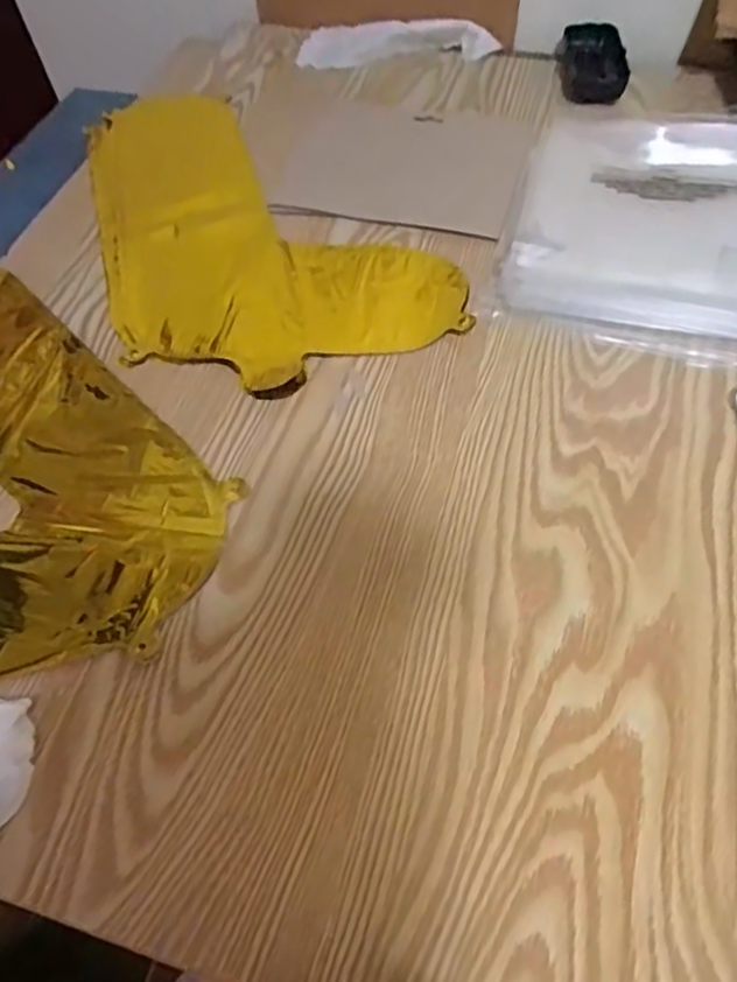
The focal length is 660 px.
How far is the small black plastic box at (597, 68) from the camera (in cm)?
64.5
